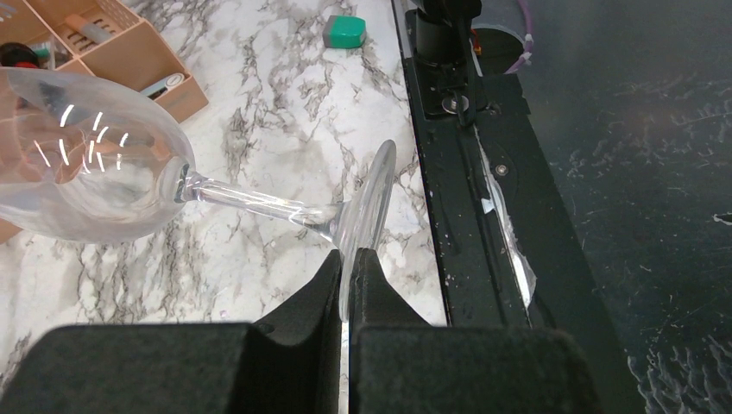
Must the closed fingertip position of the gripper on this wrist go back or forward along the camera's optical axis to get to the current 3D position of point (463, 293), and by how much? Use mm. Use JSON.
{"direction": "forward", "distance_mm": 170}

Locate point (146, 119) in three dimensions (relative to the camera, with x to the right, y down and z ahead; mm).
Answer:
(-86, -36, 143)

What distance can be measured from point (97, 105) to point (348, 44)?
1.336 feet

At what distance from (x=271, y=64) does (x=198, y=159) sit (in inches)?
6.63

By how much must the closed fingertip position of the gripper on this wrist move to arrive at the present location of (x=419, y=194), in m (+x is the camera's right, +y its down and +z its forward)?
(0.057, -0.036, 0.223)

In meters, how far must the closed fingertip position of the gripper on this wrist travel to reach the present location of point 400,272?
0.191

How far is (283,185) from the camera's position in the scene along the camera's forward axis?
39.4cm

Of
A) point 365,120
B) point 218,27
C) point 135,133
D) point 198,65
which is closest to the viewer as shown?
point 135,133

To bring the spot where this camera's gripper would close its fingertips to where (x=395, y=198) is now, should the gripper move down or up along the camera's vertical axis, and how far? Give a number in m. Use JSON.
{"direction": "up", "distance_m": 0.031}

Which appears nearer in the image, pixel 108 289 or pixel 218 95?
pixel 108 289

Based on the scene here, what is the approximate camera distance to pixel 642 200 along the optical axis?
34.4cm

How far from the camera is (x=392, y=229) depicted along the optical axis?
35.6cm

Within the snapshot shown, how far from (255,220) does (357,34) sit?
0.280 m

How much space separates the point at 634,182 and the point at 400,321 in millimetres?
374

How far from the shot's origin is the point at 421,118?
0.423 meters

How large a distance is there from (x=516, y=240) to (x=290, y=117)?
28.6 cm

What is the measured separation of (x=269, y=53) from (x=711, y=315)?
54.8 cm

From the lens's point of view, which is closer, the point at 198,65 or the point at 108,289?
the point at 108,289

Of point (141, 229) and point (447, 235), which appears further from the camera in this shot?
point (447, 235)

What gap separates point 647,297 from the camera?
0.985 feet

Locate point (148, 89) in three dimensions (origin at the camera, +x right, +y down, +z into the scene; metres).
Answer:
(-0.271, -0.150, 0.455)

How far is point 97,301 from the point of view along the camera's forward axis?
34.7cm

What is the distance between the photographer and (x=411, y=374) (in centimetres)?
3.1

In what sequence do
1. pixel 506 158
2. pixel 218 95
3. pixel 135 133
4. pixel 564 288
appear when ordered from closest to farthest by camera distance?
pixel 135 133, pixel 564 288, pixel 506 158, pixel 218 95

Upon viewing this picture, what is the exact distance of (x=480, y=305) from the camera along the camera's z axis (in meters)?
0.312

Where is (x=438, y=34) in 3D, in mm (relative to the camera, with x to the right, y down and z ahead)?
(75, -195, 410)

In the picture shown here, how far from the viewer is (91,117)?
0.132 metres
